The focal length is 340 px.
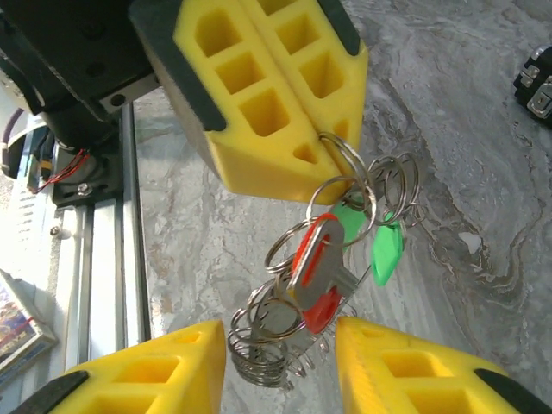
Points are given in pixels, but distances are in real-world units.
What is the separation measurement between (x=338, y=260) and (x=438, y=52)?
502 mm

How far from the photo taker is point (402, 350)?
7.1 centimetres

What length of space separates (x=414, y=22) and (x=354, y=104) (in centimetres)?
55.1

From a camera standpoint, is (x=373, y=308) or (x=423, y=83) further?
(x=423, y=83)

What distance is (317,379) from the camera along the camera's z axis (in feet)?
0.810

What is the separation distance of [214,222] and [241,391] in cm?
15.1

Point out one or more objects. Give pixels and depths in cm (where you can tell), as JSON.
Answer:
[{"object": "thin silvery metal keyring", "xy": [350, 159]}, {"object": "tiny red-headed key", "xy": [312, 263], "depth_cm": 8.7}]

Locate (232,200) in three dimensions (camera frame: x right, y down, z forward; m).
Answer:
(-0.046, -0.007, 0.344)

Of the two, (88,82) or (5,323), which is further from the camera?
(5,323)

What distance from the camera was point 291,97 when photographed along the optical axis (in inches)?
3.39

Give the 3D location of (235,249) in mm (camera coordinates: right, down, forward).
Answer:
(-39, 39, 312)

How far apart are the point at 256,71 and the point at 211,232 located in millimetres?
250

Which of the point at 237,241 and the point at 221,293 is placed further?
the point at 237,241

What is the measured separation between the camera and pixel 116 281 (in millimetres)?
300

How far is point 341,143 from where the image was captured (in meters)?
0.087

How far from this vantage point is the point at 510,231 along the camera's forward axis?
0.310 m

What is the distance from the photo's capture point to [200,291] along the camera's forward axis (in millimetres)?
290

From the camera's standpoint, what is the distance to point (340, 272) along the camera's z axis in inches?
3.85
